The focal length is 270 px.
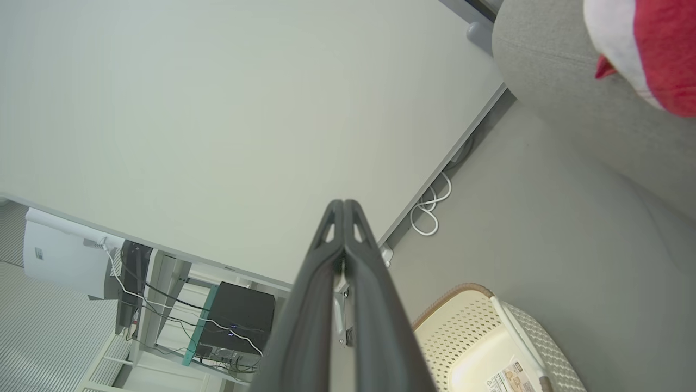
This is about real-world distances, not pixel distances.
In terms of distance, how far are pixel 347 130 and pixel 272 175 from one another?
24.2cm

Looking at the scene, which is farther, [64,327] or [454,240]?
[64,327]

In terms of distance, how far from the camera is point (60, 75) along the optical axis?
560 millimetres

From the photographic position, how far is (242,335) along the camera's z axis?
5.719 ft

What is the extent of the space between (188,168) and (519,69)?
0.750 m

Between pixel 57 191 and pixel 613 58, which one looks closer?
pixel 613 58

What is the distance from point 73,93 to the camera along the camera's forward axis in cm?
58.2

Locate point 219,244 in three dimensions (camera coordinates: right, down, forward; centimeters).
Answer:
(-41.0, 16.4, 85.8)

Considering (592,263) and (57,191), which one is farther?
(57,191)

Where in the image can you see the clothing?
(652,48)

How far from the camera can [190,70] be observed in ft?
1.908

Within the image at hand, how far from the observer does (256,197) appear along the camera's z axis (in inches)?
30.44

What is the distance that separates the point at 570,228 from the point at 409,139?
0.401 m

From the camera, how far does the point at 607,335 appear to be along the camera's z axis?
37.0 centimetres

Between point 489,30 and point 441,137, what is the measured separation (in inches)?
10.31

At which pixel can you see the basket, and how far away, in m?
(478, 337), 0.516 m

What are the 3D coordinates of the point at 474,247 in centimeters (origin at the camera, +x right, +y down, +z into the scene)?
(31.7, 13.2, 64.8)

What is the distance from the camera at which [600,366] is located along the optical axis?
36.3cm

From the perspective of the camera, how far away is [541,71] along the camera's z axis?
10.40 inches
